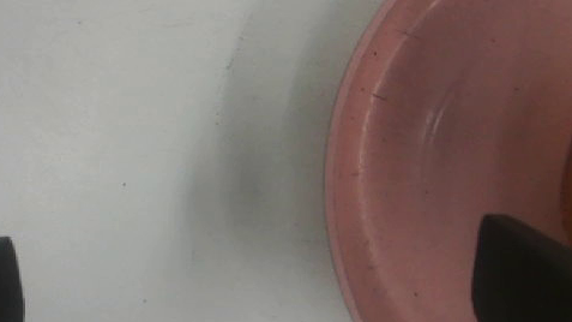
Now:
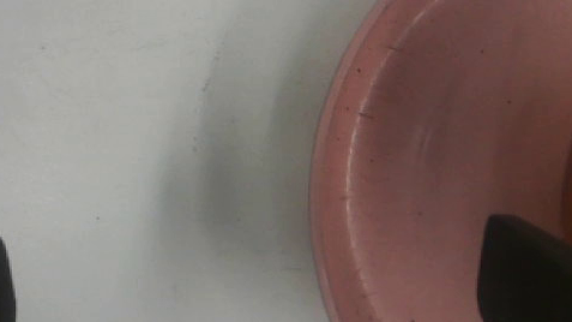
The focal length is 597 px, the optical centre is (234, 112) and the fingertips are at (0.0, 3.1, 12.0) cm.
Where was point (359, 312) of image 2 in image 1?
[366, 283]
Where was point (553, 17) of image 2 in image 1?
[562, 9]
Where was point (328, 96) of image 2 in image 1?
[344, 77]
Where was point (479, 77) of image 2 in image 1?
[488, 64]
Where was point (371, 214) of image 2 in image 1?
[381, 190]
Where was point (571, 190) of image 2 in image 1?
[571, 175]
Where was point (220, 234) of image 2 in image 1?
[239, 207]
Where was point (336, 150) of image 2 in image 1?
[350, 129]
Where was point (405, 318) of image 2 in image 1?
[409, 291]
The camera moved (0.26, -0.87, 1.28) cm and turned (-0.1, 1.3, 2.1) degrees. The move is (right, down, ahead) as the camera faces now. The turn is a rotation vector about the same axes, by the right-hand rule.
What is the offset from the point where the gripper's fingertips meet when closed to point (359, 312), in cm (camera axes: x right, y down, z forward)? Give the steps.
Match in image 1: (366, 283)
Lens distortion: small
Corrected for the turn = (366, 283) rotated by (0.1, -1.3, -2.1) degrees = (358, 276)
Parallax in y = 276 − 312 = -36 px
Pixels from centre = 276 − 112 = 164 px
Depth = (focal length × move down − pixels from centre × move ahead) ÷ parallax = (597 × (-0.87) − 164 × 1.28) ÷ (-36) = (-519.39 − 209.92) ÷ (-36) = -729.31 ÷ (-36) = 20.3 cm
Right of the camera = (x − centre x) × depth ÷ focal length = (359 − 234) × 20.3 ÷ 597 = 4.3 cm
Down from the camera = (y − centre y) × depth ÷ focal length = (312 − 112) × 20.3 ÷ 597 = 6.8 cm
From the fingertips = (right, down, depth) − fingertips = (4.3, 6.8, 20.3) − (0.0, 3.1, 12.0) = (4.3, 3.7, 8.3) cm
Between the fingers? no
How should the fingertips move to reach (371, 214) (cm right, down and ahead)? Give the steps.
Match in image 1: (381, 190)
Lens distortion: small
Corrected for the turn = (381, 190) rotated by (0.1, -1.3, -2.1) degrees = (369, 183)
Parallax in y = 183 − 214 = -31 px
Pixels from centre = 183 − 112 = 71 px
Depth = (focal length × move down − pixels from centre × move ahead) ÷ parallax = (597 × (-0.87) − 71 × 1.28) ÷ (-31) = (-519.39 − 90.88) ÷ (-31) = -610.27 ÷ (-31) = 19.7 cm
Right of the camera = (x − centre x) × depth ÷ focal length = (371 − 234) × 19.7 ÷ 597 = 4.5 cm
Down from the camera = (y − centre y) × depth ÷ focal length = (214 − 112) × 19.7 ÷ 597 = 3.4 cm
From the fingertips = (right, down, depth) − fingertips = (4.5, 3.4, 19.7) − (0.0, 3.1, 12.0) = (4.5, 0.3, 7.7) cm
Between the fingers? no
